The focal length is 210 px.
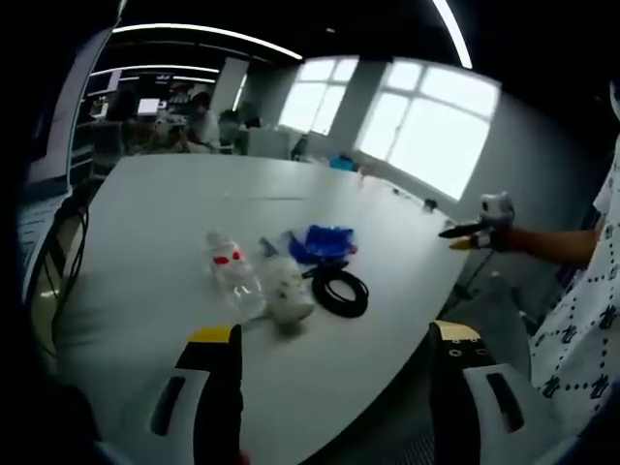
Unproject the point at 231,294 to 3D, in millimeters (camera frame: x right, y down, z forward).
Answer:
(-147, 82, 273)

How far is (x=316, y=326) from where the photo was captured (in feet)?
0.939

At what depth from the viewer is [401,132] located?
7.956 ft

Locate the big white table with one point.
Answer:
(145, 223)

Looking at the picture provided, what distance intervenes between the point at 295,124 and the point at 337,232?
13.279 feet

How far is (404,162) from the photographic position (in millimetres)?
2486

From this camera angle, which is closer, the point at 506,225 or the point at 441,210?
the point at 506,225

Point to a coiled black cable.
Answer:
(340, 291)

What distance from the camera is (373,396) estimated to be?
0.206 meters

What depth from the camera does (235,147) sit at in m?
2.127

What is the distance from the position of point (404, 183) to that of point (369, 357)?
2.598m

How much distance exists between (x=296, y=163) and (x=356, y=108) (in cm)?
223.8

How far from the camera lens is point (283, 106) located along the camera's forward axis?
3865 mm

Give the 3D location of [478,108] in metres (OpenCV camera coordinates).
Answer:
(1.837, -1.627, 1.645)

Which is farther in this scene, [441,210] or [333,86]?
[333,86]

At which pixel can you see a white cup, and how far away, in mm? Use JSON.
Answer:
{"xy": [288, 290], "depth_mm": 257}

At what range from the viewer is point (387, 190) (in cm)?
152.1

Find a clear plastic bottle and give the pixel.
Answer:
[232,272]

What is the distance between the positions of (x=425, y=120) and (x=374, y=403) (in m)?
2.907

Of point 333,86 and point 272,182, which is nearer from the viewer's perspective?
point 272,182

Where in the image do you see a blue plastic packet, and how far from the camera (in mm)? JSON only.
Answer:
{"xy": [324, 242], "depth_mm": 453}

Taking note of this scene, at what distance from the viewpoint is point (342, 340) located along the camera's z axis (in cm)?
27.9
